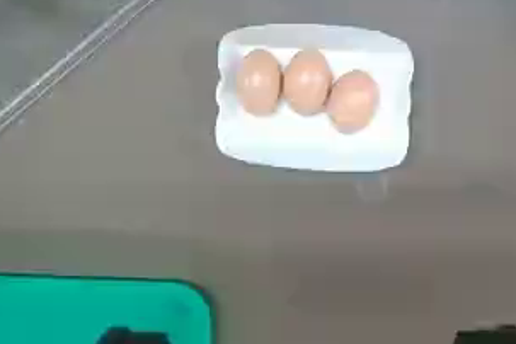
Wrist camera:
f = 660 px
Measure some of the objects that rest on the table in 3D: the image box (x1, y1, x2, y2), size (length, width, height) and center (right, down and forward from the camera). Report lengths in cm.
white egg tray: [215, 24, 414, 172]; [17.4, 13.1, 1.6]; [5.1, -6.7, 59.8] cm

